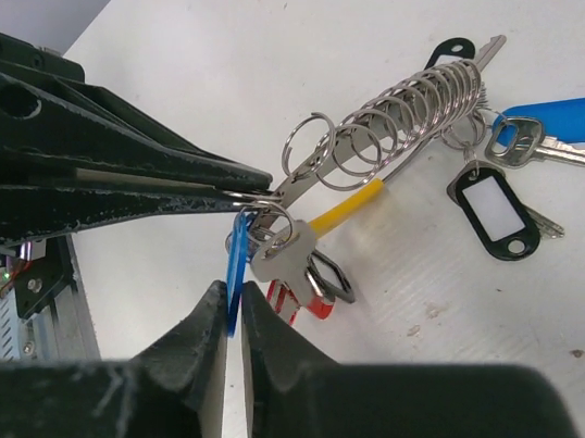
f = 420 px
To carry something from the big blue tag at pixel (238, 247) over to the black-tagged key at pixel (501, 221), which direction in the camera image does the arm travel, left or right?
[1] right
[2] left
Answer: [1]
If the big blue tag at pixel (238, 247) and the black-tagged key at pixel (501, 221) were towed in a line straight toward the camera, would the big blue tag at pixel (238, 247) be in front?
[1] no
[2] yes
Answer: [2]
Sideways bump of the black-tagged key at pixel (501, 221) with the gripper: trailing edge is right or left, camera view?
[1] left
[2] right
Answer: [1]
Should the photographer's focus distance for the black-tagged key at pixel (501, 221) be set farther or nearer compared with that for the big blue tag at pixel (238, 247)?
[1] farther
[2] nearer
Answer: [1]
